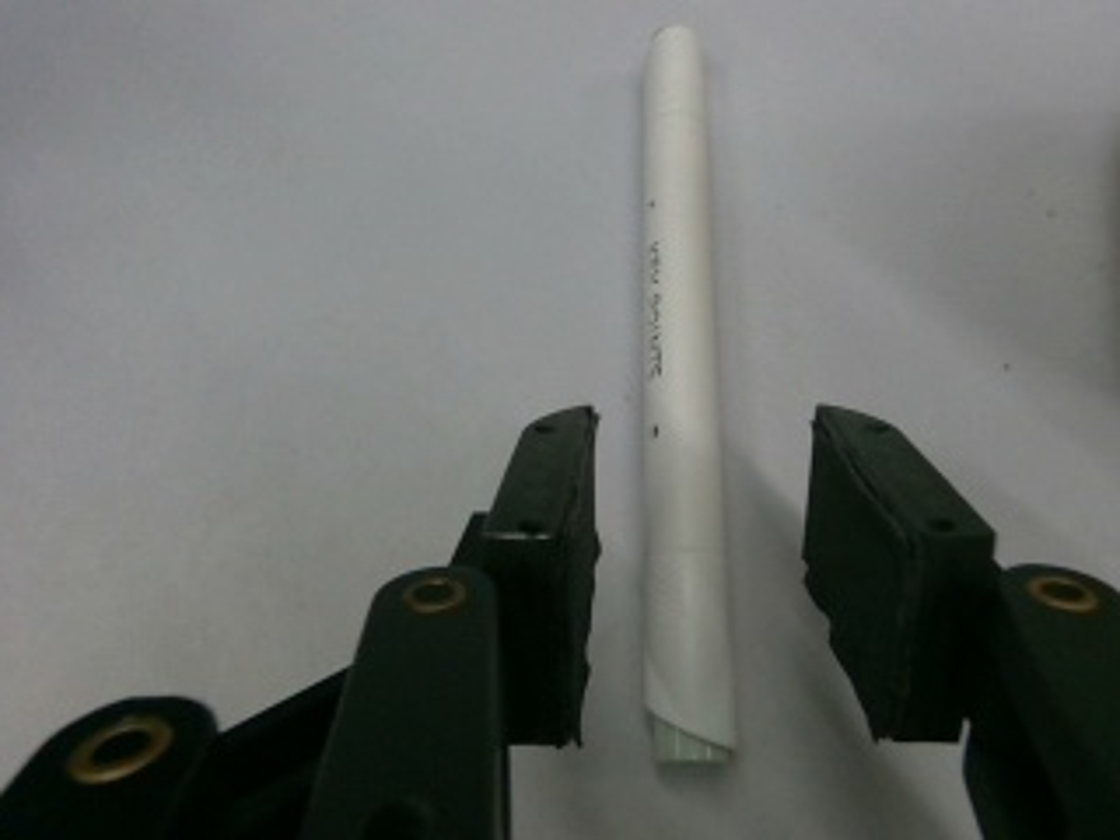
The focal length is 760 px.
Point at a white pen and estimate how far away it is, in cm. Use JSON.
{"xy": [687, 649], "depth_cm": 11.0}
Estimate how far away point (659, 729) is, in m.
0.107
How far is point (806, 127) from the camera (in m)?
0.165
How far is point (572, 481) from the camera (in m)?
0.080
